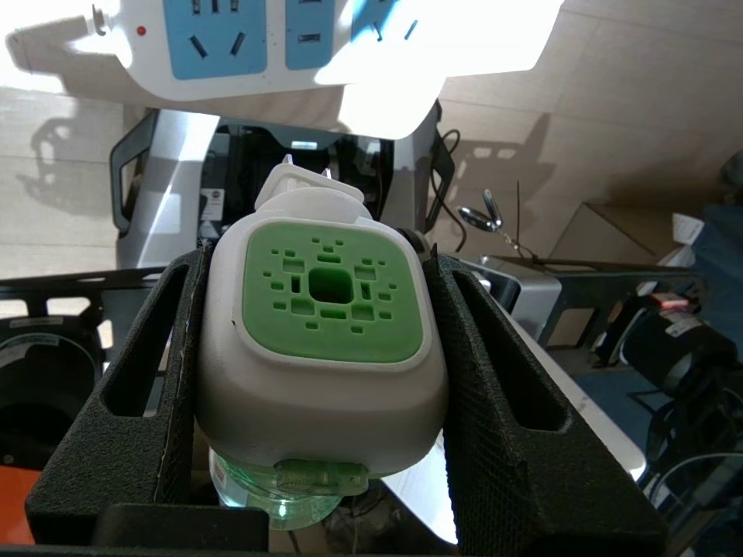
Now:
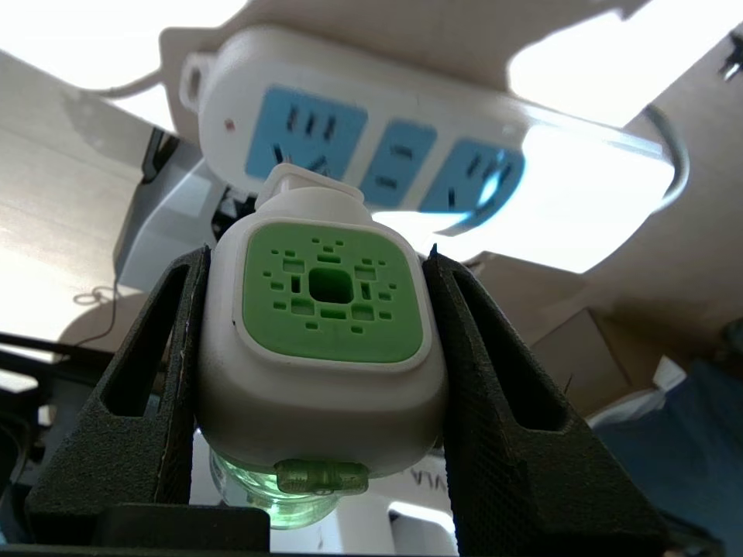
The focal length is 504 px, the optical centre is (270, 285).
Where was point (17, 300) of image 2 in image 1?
hidden
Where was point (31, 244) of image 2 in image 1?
hidden
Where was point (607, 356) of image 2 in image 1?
[621, 238]
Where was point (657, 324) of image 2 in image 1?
[656, 192]
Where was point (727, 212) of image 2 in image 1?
[673, 61]
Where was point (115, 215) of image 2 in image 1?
hidden
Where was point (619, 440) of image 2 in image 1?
hidden
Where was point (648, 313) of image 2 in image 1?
[643, 185]
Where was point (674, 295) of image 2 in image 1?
[659, 158]
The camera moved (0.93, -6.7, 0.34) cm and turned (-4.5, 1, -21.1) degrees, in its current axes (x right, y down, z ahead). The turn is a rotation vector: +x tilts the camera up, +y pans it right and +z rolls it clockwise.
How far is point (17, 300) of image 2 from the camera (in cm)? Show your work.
In image 1: hidden, so can't triangulate
Depth by eye: about 141.8 cm
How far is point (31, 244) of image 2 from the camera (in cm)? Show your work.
In image 1: hidden, so can't triangulate
Depth by eye: about 126.3 cm
